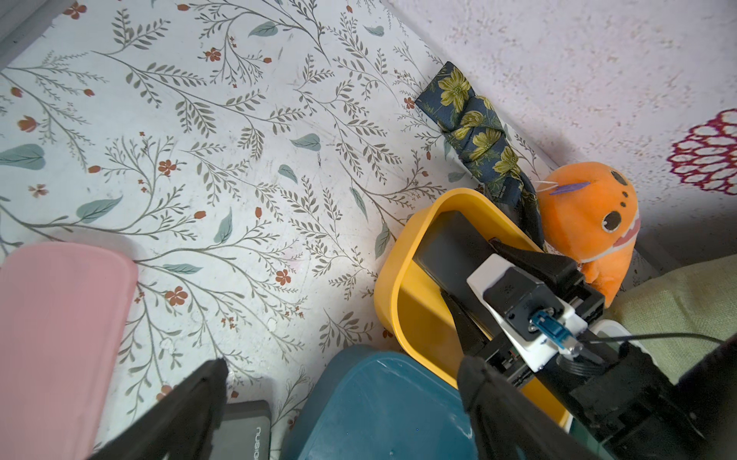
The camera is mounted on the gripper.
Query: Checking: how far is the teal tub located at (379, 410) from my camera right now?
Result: That's 258 millimetres.
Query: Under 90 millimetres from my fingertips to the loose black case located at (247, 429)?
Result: nope
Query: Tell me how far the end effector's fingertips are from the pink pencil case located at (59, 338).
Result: Around 224 millimetres to the pink pencil case located at (59, 338).
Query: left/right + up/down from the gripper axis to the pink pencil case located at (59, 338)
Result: To line the gripper up with the pink pencil case located at (59, 338) in its own frame, it should move 205 millimetres to the left and 60 millimetres down.
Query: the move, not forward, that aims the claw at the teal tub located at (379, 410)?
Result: 29 millimetres to the right and 182 millimetres down, roughly.
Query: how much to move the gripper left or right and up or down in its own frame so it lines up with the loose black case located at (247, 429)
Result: The in-plane displacement from the gripper axis to the loose black case located at (247, 429) amounts to 81 millimetres to the left and 137 millimetres down.
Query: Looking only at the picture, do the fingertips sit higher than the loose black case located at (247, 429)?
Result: Yep.
